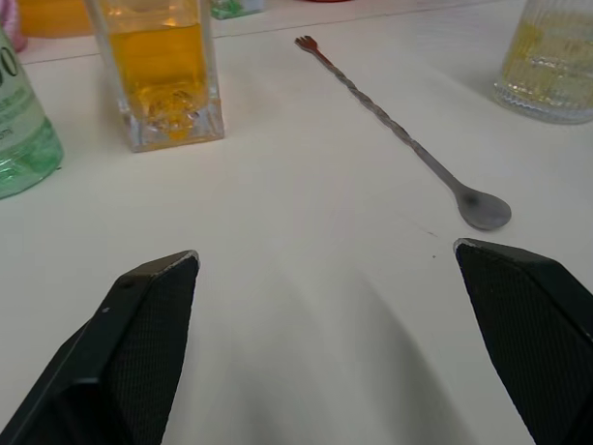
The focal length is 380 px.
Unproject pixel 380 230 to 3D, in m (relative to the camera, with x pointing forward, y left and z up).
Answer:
(0.170, -0.037, -0.004)

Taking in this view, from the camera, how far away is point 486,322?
90 mm

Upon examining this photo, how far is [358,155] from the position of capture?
213mm

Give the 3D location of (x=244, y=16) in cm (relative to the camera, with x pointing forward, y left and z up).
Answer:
(39.3, 5.4, 21.3)

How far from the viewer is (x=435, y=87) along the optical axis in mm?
276

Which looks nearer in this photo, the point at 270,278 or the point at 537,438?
the point at 537,438

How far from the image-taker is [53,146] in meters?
0.198

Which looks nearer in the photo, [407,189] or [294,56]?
[407,189]

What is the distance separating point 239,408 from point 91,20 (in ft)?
0.573

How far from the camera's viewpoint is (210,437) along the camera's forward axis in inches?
4.29

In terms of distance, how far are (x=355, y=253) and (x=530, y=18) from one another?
0.193 metres

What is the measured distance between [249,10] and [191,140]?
24.6cm

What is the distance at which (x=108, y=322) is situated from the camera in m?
0.066

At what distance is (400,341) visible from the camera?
0.430 feet

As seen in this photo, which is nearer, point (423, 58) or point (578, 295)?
point (578, 295)

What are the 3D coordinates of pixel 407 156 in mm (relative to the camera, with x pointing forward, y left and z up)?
(212, -62, 37)

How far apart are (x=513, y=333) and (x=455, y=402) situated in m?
0.050

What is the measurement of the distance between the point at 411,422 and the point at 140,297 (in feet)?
0.288

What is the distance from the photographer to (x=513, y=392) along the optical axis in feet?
0.259

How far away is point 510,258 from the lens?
8.1 centimetres

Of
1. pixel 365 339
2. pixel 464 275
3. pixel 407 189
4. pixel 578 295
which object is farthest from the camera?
pixel 407 189

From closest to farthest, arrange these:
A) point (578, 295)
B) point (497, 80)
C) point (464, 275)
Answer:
1. point (578, 295)
2. point (464, 275)
3. point (497, 80)

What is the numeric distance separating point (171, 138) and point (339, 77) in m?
0.138
